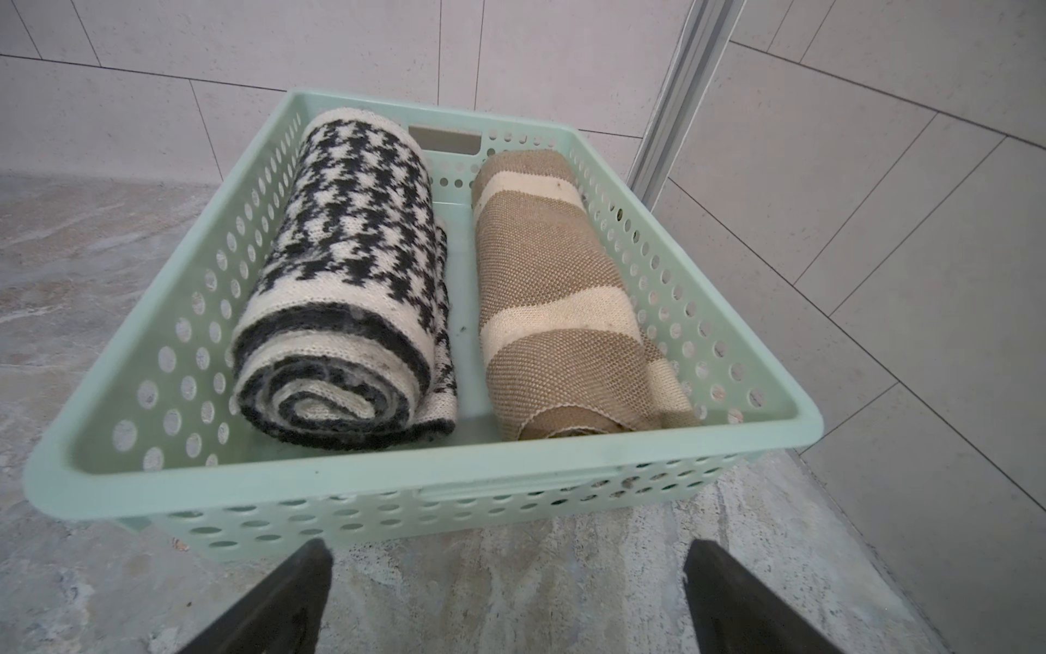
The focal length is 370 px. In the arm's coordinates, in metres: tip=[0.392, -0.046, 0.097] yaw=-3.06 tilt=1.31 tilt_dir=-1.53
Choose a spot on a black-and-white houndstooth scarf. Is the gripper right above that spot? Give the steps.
Black-and-white houndstooth scarf: pixel (343, 371)
Where the gripper would land: (483, 631)
Gap right in the picture ≈ -0.067 m
Gap up in the picture ≈ 0.064 m
Picture right, in the arm's axes = (cos(yaw), sin(yaw)) = (cos(-3.06), sin(-3.06)) = (-0.997, -0.082)
Picture up, in the arm's axes = (-sin(yaw), cos(yaw)) = (0.082, -0.997)
Move = gap right · picture right + gap up · picture up = -0.067 · (-0.997, -0.082) + 0.064 · (0.082, -0.997) = (0.072, -0.058) m
New position = tip + move = (0.392, -0.046) + (0.072, -0.058) = (0.464, -0.104) m
Length of the move = √(0.072² + (-0.058)²) = 0.092 m
Lined up (within 0.02 m)? 0.092 ≥ 0.02, so no
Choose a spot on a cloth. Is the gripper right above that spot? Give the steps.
Cloth: pixel (579, 375)
Where the gripper would land: (483, 631)
Gap right in the picture ≈ 0.032 m
Gap up in the picture ≈ 0.077 m
Picture right, in the arm's axes = (cos(yaw), sin(yaw)) = (cos(-3.06), sin(-3.06)) = (-0.997, -0.082)
Picture up, in the arm's axes = (-sin(yaw), cos(yaw)) = (0.082, -0.997)
Move = gap right · picture right + gap up · picture up = 0.032 · (-0.997, -0.082) + 0.077 · (0.082, -0.997) = (-0.026, -0.079) m
New position = tip + move = (0.392, -0.046) + (-0.026, -0.079) = (0.366, -0.125) m
Length of the move = √((-0.026)² + (-0.079)²) = 0.083 m
Lined up (within 0.02 m)? 0.083 ≥ 0.02, so no
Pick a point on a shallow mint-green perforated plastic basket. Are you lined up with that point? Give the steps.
Shallow mint-green perforated plastic basket: pixel (147, 453)
Where the gripper would land: (483, 631)
Gap right in the picture ≈ -0.122 m
Gap up in the picture ≈ 0.029 m
Picture right, in the arm's axes = (cos(yaw), sin(yaw)) = (cos(-3.06), sin(-3.06)) = (-0.997, -0.082)
Picture up, in the arm's axes = (-sin(yaw), cos(yaw)) = (0.082, -0.997)
Move = gap right · picture right + gap up · picture up = -0.122 · (-0.997, -0.082) + 0.029 · (0.082, -0.997) = (0.124, -0.019) m
New position = tip + move = (0.392, -0.046) + (0.124, -0.019) = (0.516, -0.065) m
Length of the move = √(0.124² + (-0.019)²) = 0.125 m
Lined up (within 0.02 m)? 0.125 ≥ 0.02, so no
